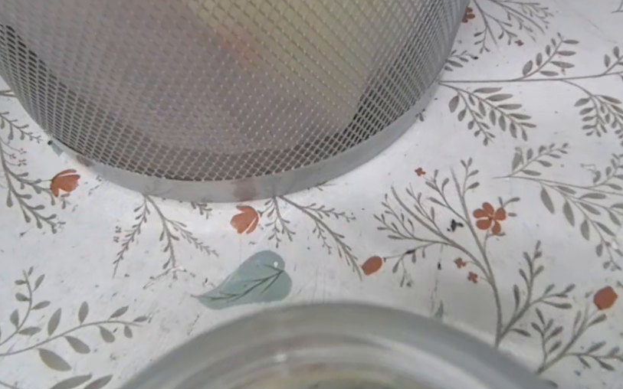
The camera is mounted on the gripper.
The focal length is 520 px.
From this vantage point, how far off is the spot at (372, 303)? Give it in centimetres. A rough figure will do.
18 centimetres

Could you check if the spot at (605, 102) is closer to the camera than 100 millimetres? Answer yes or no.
no

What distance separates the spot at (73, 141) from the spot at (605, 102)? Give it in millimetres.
230 millimetres

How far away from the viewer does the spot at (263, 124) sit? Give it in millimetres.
175 millimetres

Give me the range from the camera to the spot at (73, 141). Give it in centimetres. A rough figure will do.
20 centimetres

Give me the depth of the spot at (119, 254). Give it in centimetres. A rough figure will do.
20 centimetres

